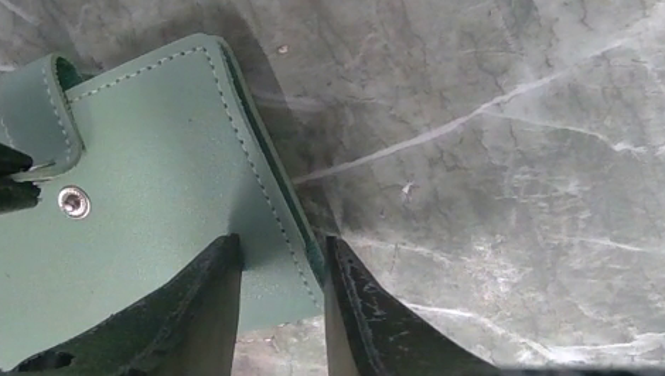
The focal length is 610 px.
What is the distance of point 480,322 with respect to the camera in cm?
16.4

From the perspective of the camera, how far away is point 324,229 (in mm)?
161

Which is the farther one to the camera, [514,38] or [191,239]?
[191,239]

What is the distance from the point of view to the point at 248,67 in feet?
0.485

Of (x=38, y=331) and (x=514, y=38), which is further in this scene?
(x=38, y=331)

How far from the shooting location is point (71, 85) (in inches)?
5.91

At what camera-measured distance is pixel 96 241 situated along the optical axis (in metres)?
0.158

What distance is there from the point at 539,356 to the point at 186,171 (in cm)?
10.4

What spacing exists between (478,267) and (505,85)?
0.155ft

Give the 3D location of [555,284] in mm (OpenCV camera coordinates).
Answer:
(56, 24, 156)

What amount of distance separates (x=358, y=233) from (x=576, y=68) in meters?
0.065

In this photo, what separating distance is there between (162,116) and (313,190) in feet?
0.138

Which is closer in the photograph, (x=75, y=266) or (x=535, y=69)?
(x=535, y=69)

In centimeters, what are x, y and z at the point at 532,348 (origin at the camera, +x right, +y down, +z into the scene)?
(5.3, 4.2, 16.4)

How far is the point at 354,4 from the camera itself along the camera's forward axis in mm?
138

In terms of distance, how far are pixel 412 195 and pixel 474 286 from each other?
3.0 centimetres

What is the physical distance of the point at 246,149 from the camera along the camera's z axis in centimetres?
14.5

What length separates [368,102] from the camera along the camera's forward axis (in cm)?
14.6

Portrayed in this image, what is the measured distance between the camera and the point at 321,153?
0.153 meters

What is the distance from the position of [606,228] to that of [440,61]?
0.185 ft

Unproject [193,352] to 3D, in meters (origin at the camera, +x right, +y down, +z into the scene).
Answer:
(-0.020, 0.024, 0.089)
